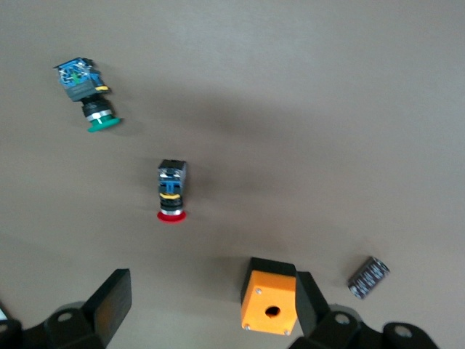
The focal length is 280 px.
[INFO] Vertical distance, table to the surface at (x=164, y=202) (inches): 1.2
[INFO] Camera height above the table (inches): 14.0
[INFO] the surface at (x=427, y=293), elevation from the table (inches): 0.0
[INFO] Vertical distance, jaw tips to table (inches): 8.9
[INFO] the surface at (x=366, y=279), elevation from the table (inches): 0.9
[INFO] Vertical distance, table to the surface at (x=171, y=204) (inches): 1.3
